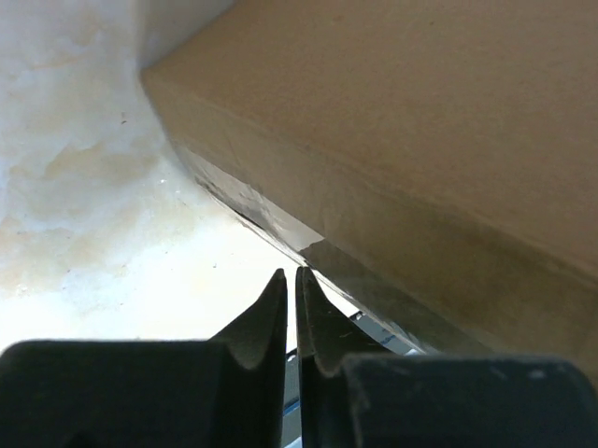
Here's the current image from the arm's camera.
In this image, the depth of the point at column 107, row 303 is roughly 18 cm.
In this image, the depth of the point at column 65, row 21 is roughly 12 cm.
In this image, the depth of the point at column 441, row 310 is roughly 9 cm.
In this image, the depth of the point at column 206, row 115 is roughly 12 cm.
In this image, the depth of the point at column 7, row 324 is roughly 15 cm.
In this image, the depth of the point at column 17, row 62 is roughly 12 cm.
